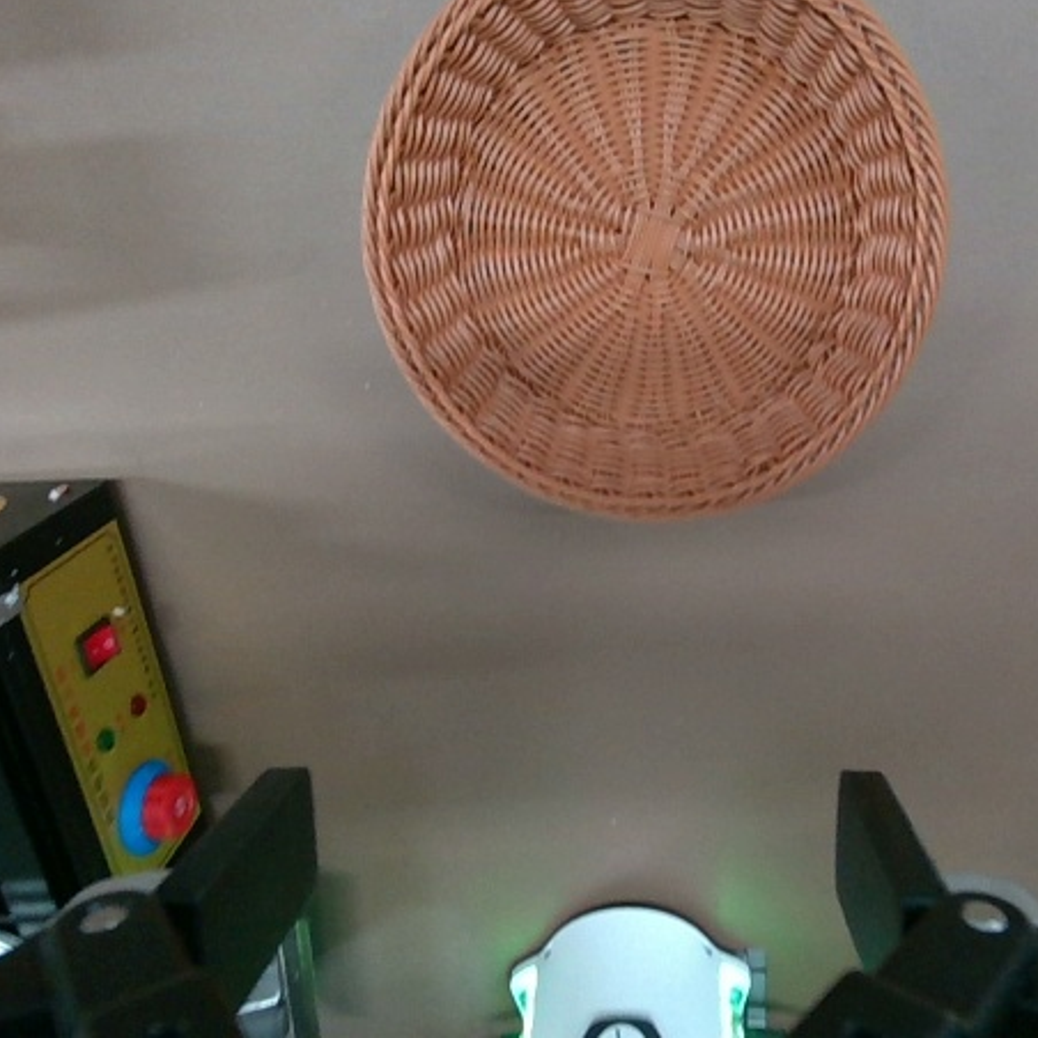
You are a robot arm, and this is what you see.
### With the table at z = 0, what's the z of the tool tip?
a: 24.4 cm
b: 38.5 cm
b

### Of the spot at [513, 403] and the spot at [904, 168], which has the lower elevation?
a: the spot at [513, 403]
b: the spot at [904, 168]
a

